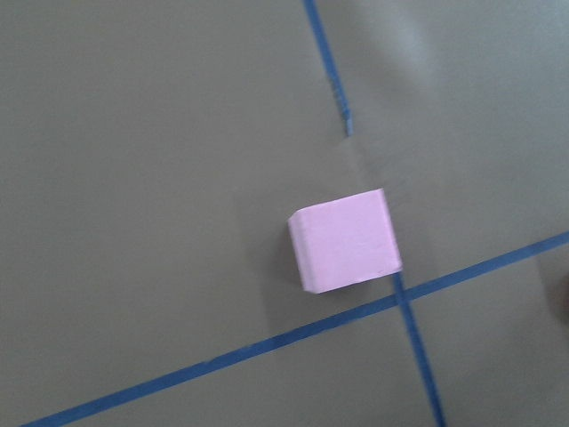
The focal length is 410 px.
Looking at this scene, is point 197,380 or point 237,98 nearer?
point 197,380

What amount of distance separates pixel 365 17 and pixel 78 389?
39.8 centimetres

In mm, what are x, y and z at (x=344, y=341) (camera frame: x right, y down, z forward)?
(49, 103, 339)

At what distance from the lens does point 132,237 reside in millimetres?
332

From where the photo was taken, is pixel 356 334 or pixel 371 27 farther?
pixel 371 27

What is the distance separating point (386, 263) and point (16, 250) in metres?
0.283

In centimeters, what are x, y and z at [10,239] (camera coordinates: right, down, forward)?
(-21.5, 1.9, 32.2)

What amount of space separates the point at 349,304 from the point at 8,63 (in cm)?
34.8

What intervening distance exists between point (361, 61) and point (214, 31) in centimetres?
13.4

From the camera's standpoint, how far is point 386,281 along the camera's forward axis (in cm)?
35.0

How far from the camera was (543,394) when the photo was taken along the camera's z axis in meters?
0.350

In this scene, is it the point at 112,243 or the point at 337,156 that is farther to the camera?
the point at 337,156

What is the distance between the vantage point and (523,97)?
0.388 metres

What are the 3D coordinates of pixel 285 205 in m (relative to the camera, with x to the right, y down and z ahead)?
(0.001, -0.008, 0.350)

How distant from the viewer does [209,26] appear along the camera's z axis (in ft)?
1.196

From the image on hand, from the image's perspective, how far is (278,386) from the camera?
0.329m

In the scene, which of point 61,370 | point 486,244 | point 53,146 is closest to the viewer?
point 61,370

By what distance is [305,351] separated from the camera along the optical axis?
1.098 ft

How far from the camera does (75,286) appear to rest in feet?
1.058

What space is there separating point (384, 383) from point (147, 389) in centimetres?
18.9

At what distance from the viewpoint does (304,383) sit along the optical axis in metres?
0.331

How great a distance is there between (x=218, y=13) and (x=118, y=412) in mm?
340

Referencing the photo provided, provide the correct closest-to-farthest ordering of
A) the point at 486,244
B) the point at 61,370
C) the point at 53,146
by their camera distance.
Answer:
the point at 61,370 → the point at 53,146 → the point at 486,244
